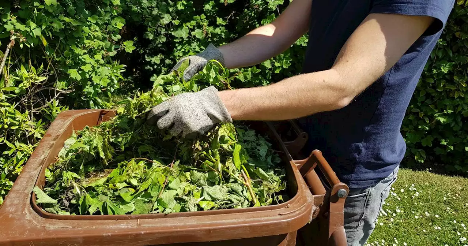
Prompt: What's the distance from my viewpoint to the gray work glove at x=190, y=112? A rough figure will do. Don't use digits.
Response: ninety-four centimetres

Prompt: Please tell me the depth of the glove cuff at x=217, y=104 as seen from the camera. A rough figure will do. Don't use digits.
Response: ninety-seven centimetres

